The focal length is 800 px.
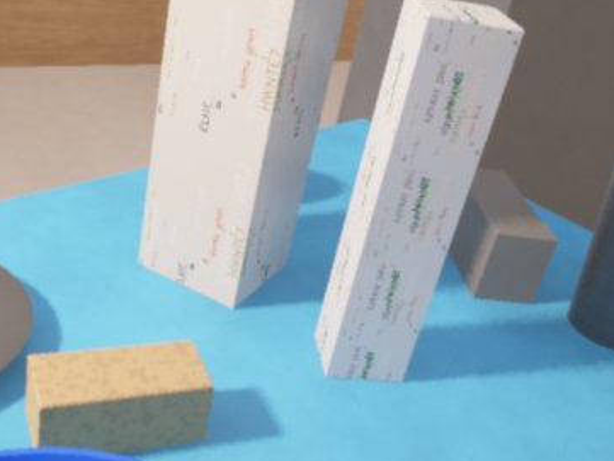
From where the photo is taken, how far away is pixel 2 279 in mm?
432

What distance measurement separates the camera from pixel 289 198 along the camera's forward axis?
49.2 centimetres

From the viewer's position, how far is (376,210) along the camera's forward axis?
0.391 meters

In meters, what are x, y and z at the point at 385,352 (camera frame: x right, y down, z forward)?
(0.042, 0.067, 0.438)

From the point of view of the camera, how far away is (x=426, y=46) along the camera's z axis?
353mm

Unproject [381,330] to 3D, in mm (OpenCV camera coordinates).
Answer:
(40, 54, 429)

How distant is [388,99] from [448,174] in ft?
0.150

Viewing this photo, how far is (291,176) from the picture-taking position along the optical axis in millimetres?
480

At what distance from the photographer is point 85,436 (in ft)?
1.132

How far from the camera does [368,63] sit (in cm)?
183.1

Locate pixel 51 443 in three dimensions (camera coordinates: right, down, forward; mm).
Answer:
(-110, 92, 339)

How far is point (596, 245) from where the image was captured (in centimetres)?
51.9

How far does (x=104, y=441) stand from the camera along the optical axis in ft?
1.152
